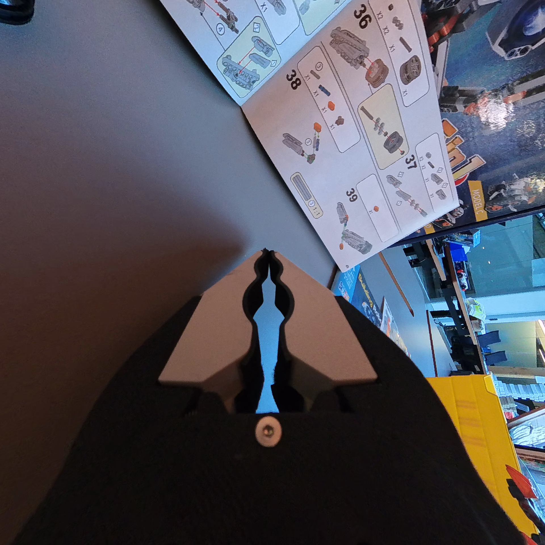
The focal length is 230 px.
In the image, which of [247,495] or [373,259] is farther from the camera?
[373,259]

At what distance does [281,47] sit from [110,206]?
0.154m

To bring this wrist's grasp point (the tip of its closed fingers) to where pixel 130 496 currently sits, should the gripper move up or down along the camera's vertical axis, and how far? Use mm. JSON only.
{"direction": "down", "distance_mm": 54}

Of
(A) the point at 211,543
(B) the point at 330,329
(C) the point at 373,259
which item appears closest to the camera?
(A) the point at 211,543

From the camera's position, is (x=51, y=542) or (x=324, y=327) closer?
(x=51, y=542)

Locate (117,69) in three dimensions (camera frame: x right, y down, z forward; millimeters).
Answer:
(-76, -99, 112)

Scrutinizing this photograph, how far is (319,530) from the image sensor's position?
1.49 inches

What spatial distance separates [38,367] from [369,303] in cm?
30.6

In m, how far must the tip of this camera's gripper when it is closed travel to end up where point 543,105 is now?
0.214

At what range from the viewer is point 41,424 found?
69 mm

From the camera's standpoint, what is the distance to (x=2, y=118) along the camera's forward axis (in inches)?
3.05

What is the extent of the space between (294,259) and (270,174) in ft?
0.249

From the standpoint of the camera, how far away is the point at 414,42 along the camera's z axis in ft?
0.493

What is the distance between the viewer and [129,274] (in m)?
0.097

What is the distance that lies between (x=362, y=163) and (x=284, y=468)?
0.210 metres

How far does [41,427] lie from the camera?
69mm

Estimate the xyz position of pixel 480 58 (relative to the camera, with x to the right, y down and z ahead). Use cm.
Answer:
(13.9, -14.3, 15.3)

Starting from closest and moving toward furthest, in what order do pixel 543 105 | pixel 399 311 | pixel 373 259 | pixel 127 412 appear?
pixel 127 412 → pixel 543 105 → pixel 373 259 → pixel 399 311

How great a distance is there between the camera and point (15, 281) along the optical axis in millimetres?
72

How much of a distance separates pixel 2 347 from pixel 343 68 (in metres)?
0.228

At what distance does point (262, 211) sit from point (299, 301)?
104mm

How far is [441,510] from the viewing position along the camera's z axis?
0.131 feet

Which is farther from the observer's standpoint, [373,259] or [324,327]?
[373,259]

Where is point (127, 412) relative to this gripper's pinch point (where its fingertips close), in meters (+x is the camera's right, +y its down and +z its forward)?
(-0.035, 0.048, -0.096)

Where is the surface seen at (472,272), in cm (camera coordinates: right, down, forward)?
(425.1, -0.9, 485.4)

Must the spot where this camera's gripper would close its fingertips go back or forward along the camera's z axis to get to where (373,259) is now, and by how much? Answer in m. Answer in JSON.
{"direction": "forward", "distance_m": 0.212}

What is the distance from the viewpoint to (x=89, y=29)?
0.106 meters
